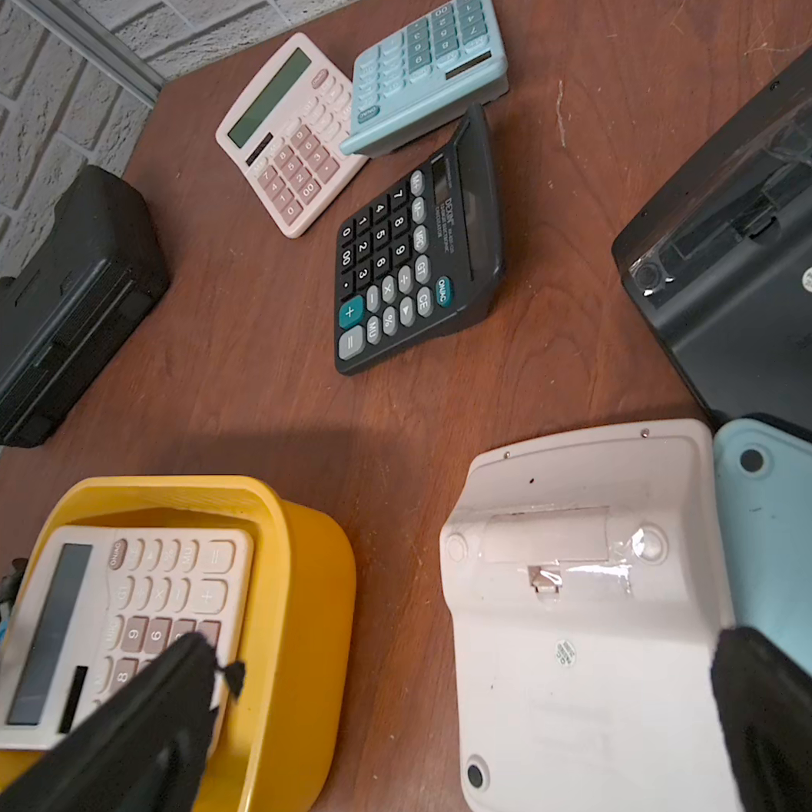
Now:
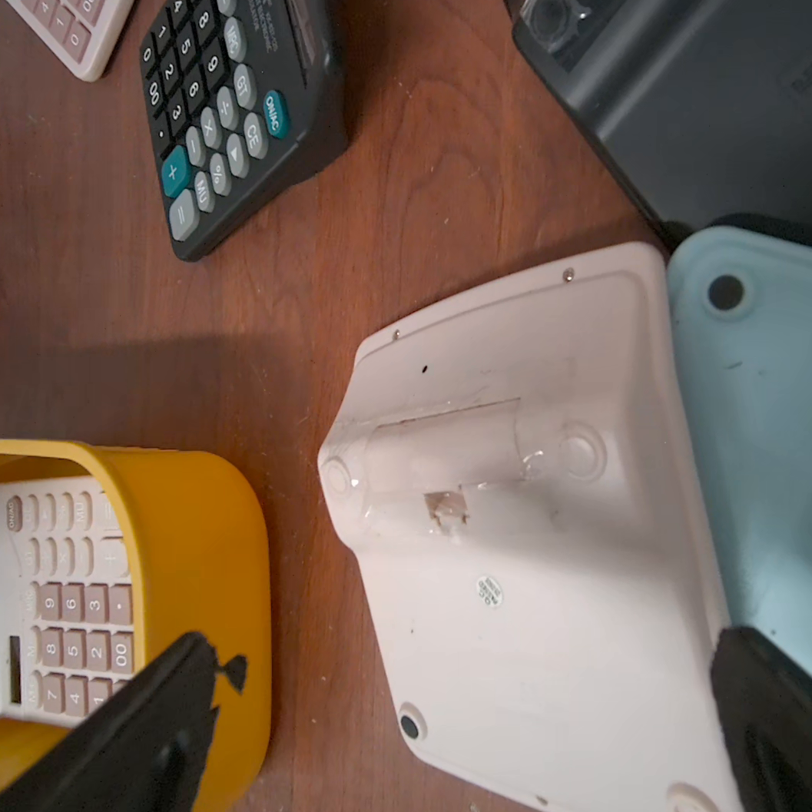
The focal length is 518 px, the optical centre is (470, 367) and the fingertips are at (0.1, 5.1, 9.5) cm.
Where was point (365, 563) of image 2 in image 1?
[460, 626]
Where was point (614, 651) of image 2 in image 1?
[660, 707]
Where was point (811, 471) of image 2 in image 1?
[806, 586]
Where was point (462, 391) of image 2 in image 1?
[562, 497]
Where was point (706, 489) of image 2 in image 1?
[734, 594]
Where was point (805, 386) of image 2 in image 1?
[802, 529]
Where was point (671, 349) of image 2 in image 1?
[714, 491]
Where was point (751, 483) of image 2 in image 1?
[765, 590]
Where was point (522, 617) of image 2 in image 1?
[589, 675]
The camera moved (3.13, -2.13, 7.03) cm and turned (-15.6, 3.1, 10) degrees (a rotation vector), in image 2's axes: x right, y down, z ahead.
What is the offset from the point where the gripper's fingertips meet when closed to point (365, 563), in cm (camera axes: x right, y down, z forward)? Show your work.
Same point in image 1: (460, 626)
Lens distortion: small
Without the rotation = (460, 626) rotated by (15.6, -3.1, -10) degrees = (464, 468)
Shift in x = 464 - 365 = 99 px
Pixels from centre = 464 - 470 = -6 px
Depth = (focal length * move right - pixels from centre * move ahead) / shift = (518 * 3.13 - (-6) * 7.03) / 99 = (1621.34 - (-42.18)) / 99 = 1663.52 / 99 = 16.8 cm
Right of the camera ≈ -3.4 cm
Down from the camera ≈ 6.0 cm
Offset = (right, down, depth) - fingertips = (-3.4, 6.0, 16.8) - (0.1, 5.1, 9.5) = (-3.5, 0.9, 7.3) cm
Would the fingertips close on that exact spot? no
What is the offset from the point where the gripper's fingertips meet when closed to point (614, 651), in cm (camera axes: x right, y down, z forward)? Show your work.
Same point in image 1: (660, 707)
Lens distortion: small
Without the rotation = (660, 707) rotated by (15.6, -3.1, -10) degrees = (646, 499)
Shift in y = 499 - 651 = -152 px
Pixels from centre = 499 - 367 = 132 px
Depth = (focal length * move down - pixels from centre * move ahead) / shift = (518 * (-2.13) - 132 * 7.03) / (-152) = (-1103.34 - 927.96) / (-152) = -2031.3 / (-152) = 13.4 cm
Right of the camera ≈ 3.8 cm
Down from the camera ≈ 6.9 cm
Offset = (right, down, depth) - fingertips = (3.8, 6.9, 13.4) - (0.1, 5.1, 9.5) = (3.7, 1.8, 3.9) cm
Would the fingertips close on that exact spot? no
